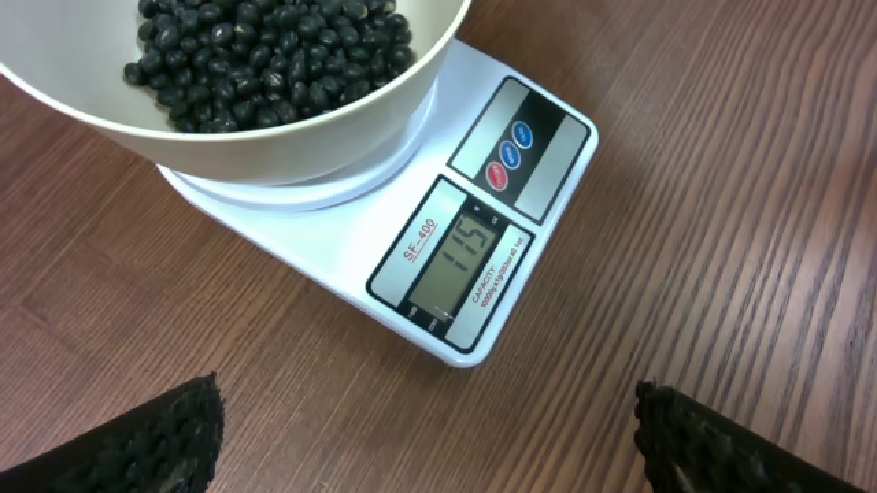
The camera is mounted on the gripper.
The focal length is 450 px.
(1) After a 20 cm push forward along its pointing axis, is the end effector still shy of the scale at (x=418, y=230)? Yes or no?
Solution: no
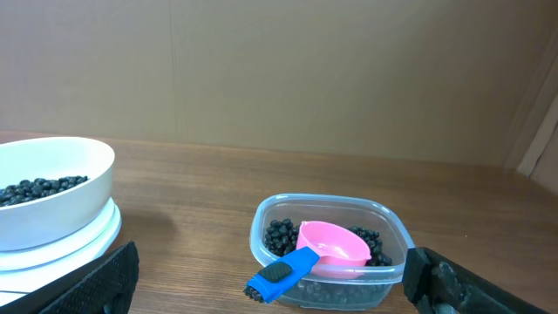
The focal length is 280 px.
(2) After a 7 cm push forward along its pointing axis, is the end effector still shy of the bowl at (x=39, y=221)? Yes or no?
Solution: yes
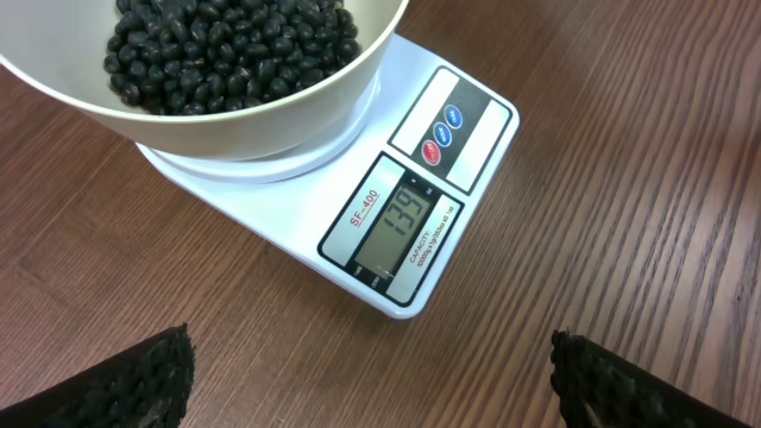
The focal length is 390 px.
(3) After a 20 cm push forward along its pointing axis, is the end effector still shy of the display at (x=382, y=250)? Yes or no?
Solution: no
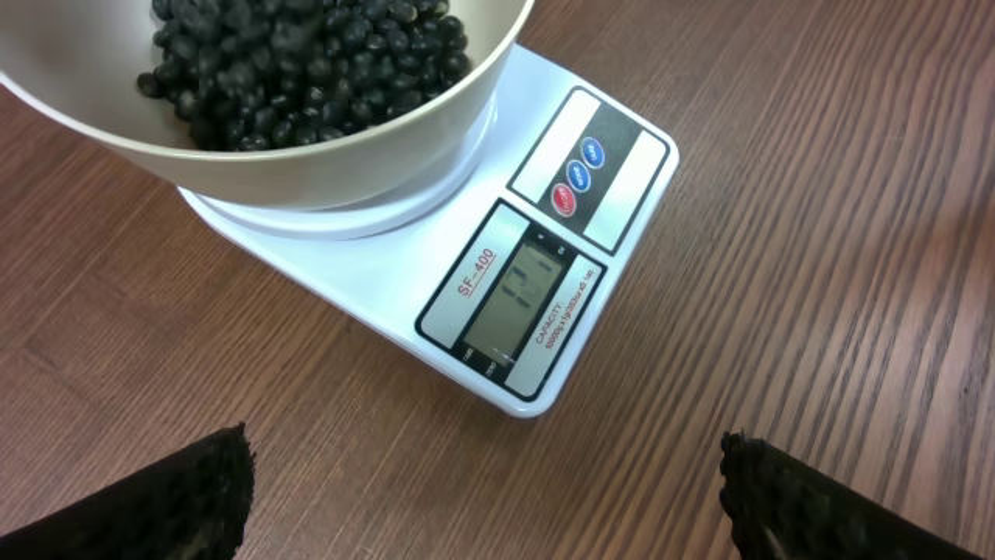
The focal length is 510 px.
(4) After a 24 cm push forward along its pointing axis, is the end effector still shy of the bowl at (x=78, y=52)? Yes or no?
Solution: no
